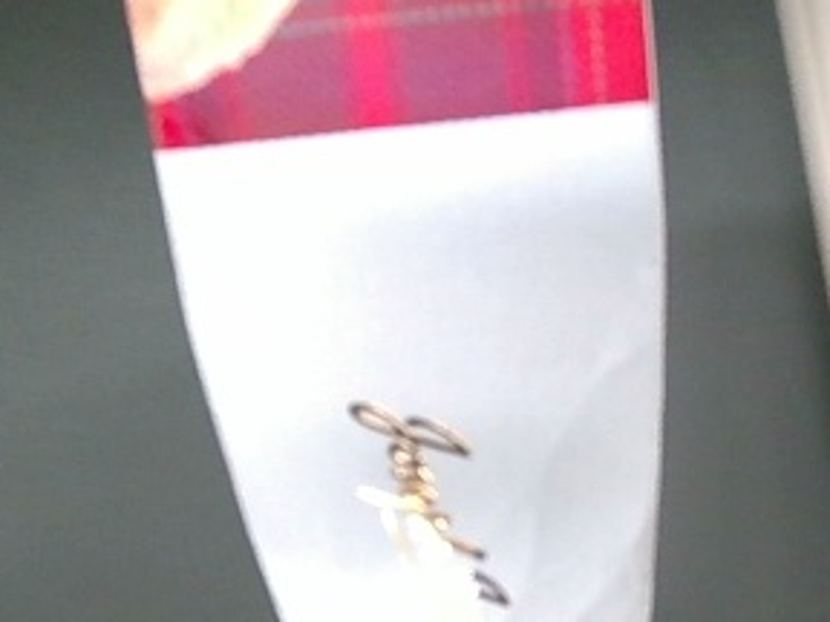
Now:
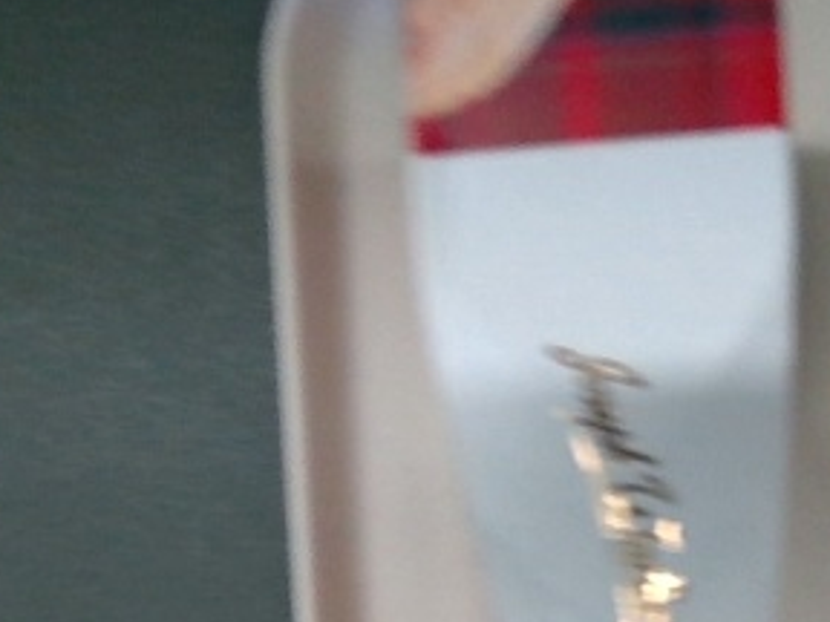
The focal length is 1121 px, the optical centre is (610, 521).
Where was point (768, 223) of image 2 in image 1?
moved
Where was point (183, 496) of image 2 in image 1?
[733, 136]
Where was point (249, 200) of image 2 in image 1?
out of view
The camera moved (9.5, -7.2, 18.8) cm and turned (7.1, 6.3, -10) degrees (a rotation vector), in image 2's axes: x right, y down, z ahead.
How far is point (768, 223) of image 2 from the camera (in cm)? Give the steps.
In image 1: it moved, so can't triangulate
Estimated depth ~ 11.7 cm
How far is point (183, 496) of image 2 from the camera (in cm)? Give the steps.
In image 1: (733, 136)
Lens distortion: small
Without the rotation = (733, 136) rotated by (-7.1, -6.3, 10) degrees = (658, 303)
Parallax in x = 658 - 183 = 475 px
Pixels from centre = 658 - 610 = 48 px
Depth = (focal length * move right - pixels from centre * move ahead) / parallax = (1121 * 9.5 - 48 * 18.8) / 475 = (10649.5 - 902.4) / 475 = 9747.1 / 475 = 20.5 cm
